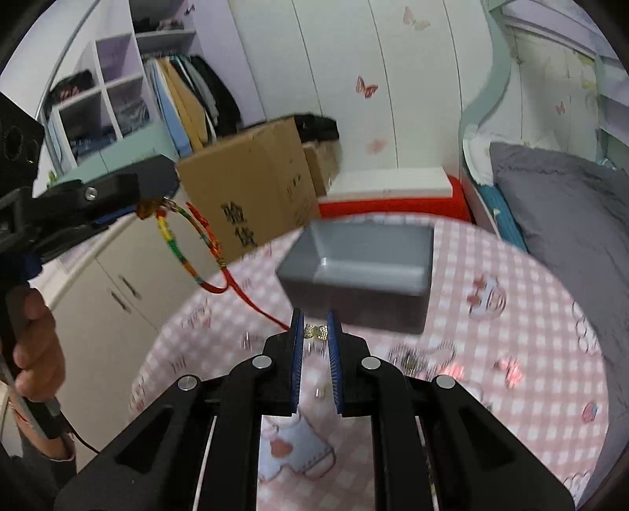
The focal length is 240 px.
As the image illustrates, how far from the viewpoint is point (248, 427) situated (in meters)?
0.05

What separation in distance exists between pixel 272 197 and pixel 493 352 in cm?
78.9

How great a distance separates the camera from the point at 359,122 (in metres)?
1.19

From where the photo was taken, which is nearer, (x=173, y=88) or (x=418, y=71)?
(x=173, y=88)

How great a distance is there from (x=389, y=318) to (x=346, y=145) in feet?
4.31

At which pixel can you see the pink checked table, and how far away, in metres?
(511,315), 0.186 metres

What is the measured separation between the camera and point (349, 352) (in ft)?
0.27

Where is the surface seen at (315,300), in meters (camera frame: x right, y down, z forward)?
(0.002, 0.042, 0.229)

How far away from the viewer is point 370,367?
0.07m

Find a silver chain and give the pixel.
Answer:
[425, 354]

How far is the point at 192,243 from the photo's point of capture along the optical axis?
3.287ft

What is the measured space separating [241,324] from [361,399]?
0.24 meters

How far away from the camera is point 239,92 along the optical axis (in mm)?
1143

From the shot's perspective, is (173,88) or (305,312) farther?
(173,88)

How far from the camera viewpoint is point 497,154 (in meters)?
0.81

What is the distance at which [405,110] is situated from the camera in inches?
42.02

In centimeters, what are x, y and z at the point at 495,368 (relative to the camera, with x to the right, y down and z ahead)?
(16.4, 10.1, 15.4)

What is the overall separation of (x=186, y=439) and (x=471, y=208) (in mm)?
1310

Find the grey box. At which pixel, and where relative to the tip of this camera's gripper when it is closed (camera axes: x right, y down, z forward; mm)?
(354, 271), offset (49, -17, 169)
